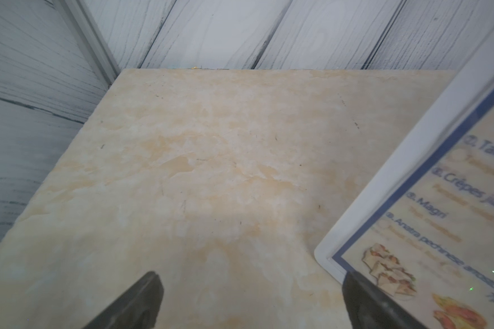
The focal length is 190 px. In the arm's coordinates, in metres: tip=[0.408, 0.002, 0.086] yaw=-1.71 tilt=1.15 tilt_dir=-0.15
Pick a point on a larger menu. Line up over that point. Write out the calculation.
Larger menu: pixel (430, 247)
Spot straight below the gripper: (246, 296)
Error right in the picture ≈ 0.101 m
Error up in the picture ≈ 0.014 m
Picture right, in the arm's axes = (cos(yaw), sin(yaw)) = (cos(-1.71), sin(-1.71)) = (-0.139, -0.990)
Picture up, in the arm's axes = (-sin(yaw), cos(yaw)) = (0.990, -0.139)
Move = error right · picture right + error up · picture up = 0.101 · (-0.139, -0.990) + 0.014 · (0.990, -0.139) = (0.000, -0.102) m
Target = tip + move = (0.408, 0.002) + (0.000, -0.102) = (0.408, -0.100) m
Length of the move = √(0.000² + (-0.102)²) = 0.102 m
Already lined up (within 0.02 m)? 0.102 ≥ 0.02, so no
